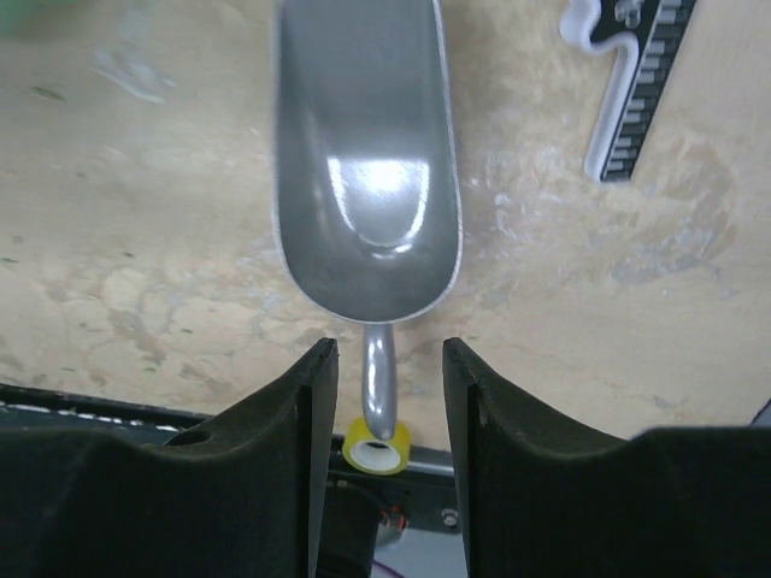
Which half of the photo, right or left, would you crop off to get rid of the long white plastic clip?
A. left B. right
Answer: B
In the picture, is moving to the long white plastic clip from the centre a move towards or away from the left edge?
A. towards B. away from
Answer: B
